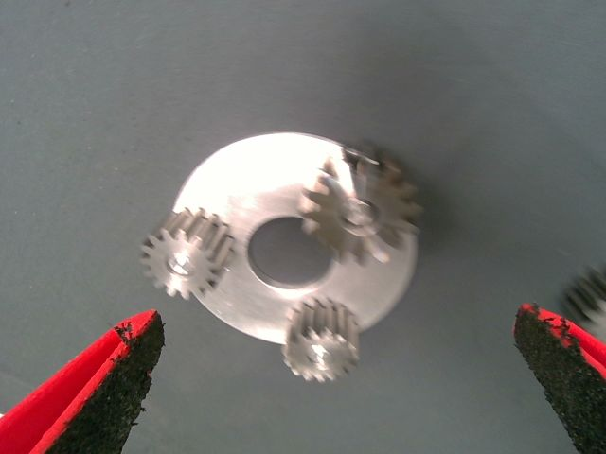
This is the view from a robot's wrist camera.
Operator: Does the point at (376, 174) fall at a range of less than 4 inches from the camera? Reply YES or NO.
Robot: NO
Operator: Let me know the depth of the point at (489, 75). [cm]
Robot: 16.2 centimetres
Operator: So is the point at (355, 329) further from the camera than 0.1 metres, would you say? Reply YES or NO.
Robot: YES
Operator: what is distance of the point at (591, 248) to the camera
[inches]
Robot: 7.8 inches
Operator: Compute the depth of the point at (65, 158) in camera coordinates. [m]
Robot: 0.196 metres
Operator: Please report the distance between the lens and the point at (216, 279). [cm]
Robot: 18.2 centimetres
